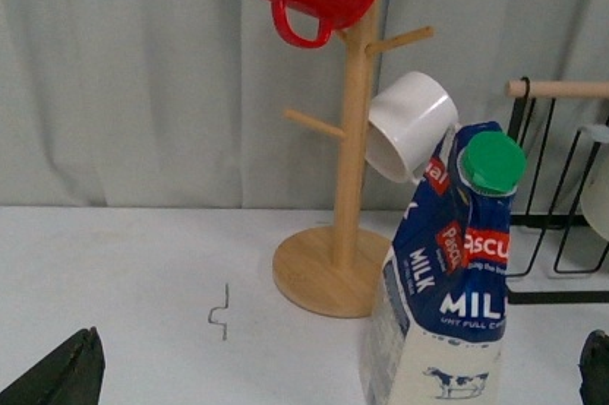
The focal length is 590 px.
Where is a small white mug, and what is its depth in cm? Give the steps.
Location: (413, 114)
Opposite edges: (376, 169), (435, 80)
Span in pixels = sqrt((435 - 376)**2 + (169 - 80)**2) = 107 px
Real span ~ 8.9 cm
Depth = focal length * real span / span in pixels = 590 * 8.9 / 107 = 49.1 cm
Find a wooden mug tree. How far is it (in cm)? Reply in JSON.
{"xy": [325, 268], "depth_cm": 51.6}
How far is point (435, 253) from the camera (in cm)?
33.9
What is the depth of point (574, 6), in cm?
50.2
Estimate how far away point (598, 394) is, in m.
0.10
